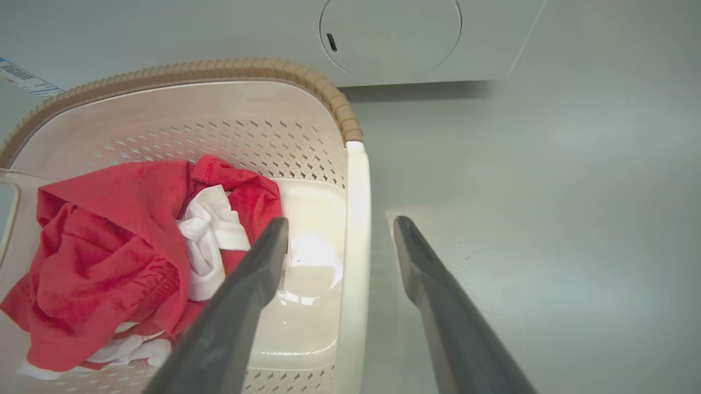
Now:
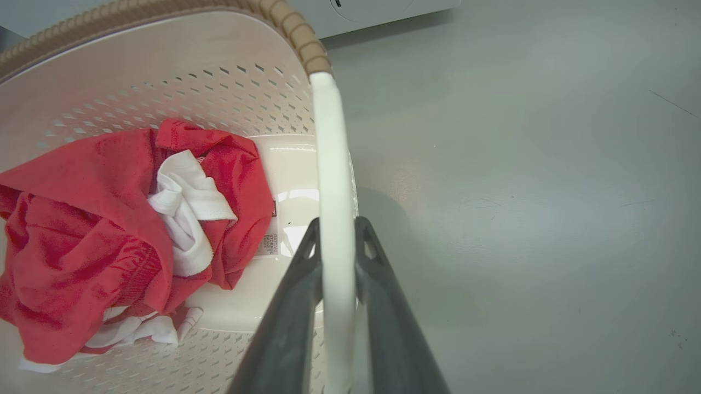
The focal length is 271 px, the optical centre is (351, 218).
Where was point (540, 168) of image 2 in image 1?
[528, 251]
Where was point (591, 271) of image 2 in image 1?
[570, 351]
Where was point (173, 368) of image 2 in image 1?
out of view
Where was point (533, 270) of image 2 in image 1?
[517, 345]
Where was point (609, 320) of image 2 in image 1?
out of view
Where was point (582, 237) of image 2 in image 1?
[563, 319]
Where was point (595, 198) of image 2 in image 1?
[575, 284]
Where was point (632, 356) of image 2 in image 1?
out of view
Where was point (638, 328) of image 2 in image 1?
out of view
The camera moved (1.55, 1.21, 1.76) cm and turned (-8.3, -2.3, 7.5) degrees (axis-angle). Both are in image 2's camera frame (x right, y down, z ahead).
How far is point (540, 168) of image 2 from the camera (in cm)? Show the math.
In image 1: (528, 251)
Lens distortion: small
Corrected for the turn = (528, 251) rotated by (8.3, 2.3, -7.5) degrees = (544, 187)
Shift in y = 187 - 168 = 19 px
Pixels from centre = 187 - 218 = -31 px
Depth = (focal length × move down - pixels from centre × move ahead) / shift = (271 × 1.21 - (-31) × 1.76) / 19 = (327.91 - (-54.56)) / 19 = 382.47 / 19 = 20.1 cm
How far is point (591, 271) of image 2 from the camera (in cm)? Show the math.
In image 1: (570, 351)
Lens distortion: small
Corrected for the turn = (570, 351) rotated by (8.3, 2.3, -7.5) degrees = (590, 280)
Shift in y = 280 - 271 = 9 px, too small to triangulate
Depth by eye ≈ 18.3 cm
